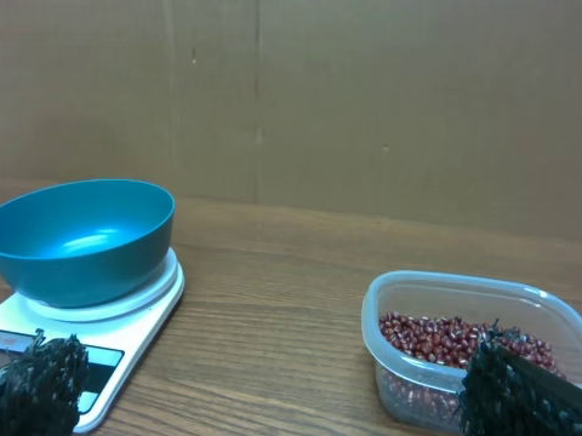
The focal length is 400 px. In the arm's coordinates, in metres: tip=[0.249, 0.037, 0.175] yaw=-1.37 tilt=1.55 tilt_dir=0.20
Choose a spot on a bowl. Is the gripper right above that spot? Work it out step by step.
Bowl: pixel (74, 240)
Spot straight below the gripper: below the picture
Gap right in the picture ≈ -0.221 m
Gap up in the picture ≈ 0.300 m
Picture right, in the arm's axes = (cos(yaw), sin(yaw)) = (cos(-1.37), sin(-1.37)) = (0.199, -0.980)
Picture up, in the arm's axes = (-sin(yaw), cos(yaw)) = (0.980, 0.199)
Move = gap right * picture right + gap up * picture up = -0.221 * (0.199, -0.980) + 0.300 * (0.980, 0.199) = (0.250, 0.276) m
New position = tip + move = (0.249, 0.037) + (0.250, 0.276) = (0.499, 0.313) m
Distance to move = sqrt(0.250^2 + 0.276^2) = 0.372 m
Lined up (within 0.02 m)? 0.372 >= 0.02, so no
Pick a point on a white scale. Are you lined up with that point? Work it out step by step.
White scale: pixel (118, 326)
Spot straight below the gripper: below the picture
Gap right in the picture ≈ -0.137 m
Gap up in the picture ≈ 0.195 m
Picture right, in the arm's axes = (cos(yaw), sin(yaw)) = (cos(-1.37), sin(-1.37)) = (0.199, -0.980)
Picture up, in the arm's axes = (-sin(yaw), cos(yaw)) = (0.980, 0.199)
Move = gap right * picture right + gap up * picture up = -0.137 * (0.199, -0.980) + 0.195 * (0.980, 0.199) = (0.164, 0.173) m
New position = tip + move = (0.249, 0.037) + (0.164, 0.173) = (0.413, 0.210) m
Distance to move = sqrt(0.164^2 + 0.173^2) = 0.238 m
Lined up (within 0.02 m)? 0.238 >= 0.02, so no
